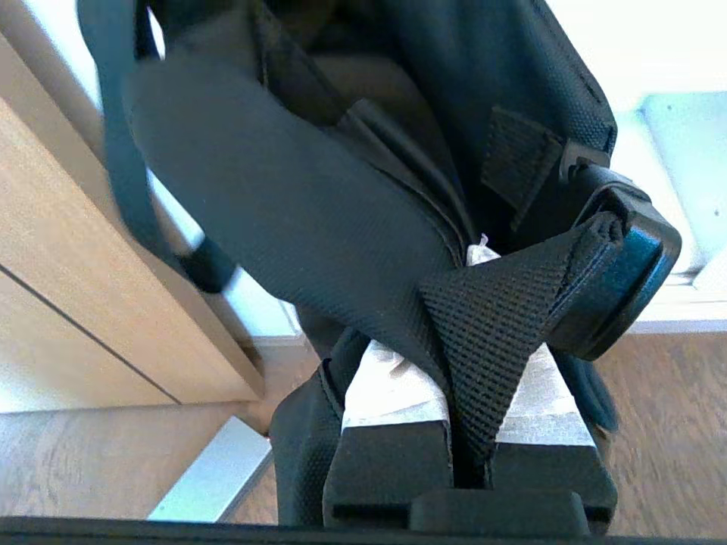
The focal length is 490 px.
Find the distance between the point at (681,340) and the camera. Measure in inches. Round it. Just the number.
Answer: 37
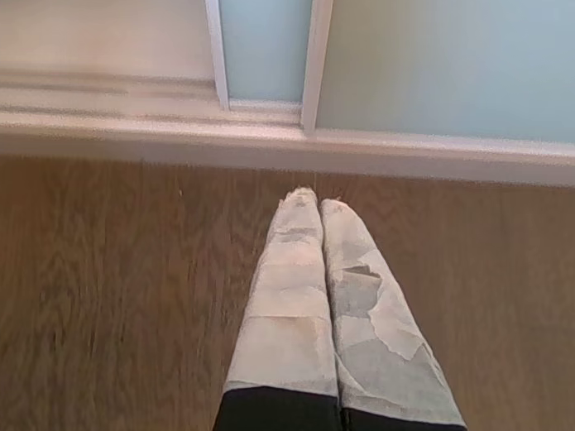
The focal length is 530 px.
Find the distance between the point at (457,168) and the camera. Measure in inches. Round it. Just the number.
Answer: 31
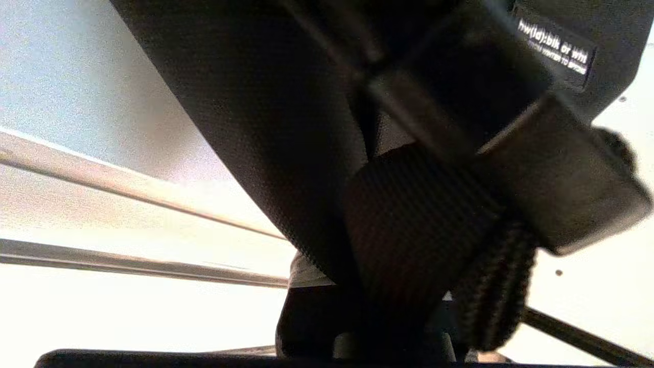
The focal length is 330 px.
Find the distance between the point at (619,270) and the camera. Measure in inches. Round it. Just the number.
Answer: 20
